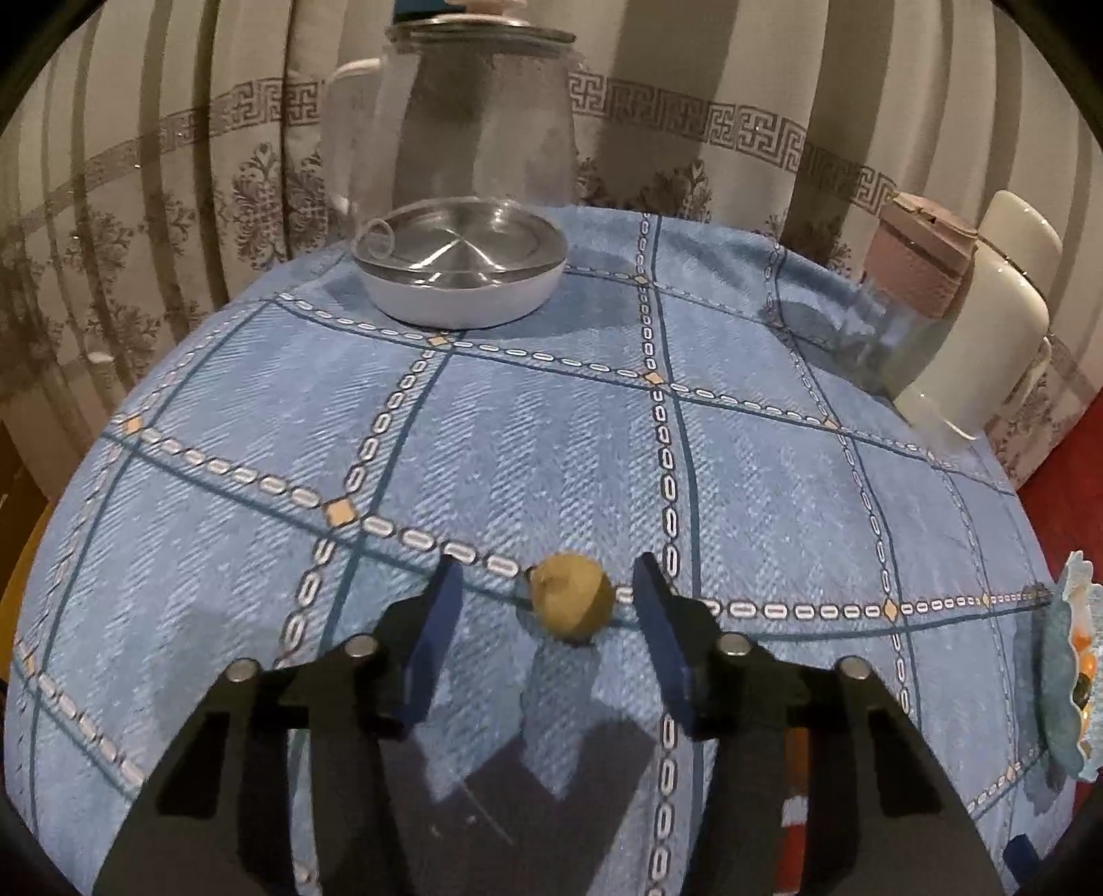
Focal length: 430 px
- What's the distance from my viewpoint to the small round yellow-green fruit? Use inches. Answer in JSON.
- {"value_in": 4.9}
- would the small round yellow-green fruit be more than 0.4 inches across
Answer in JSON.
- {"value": true}
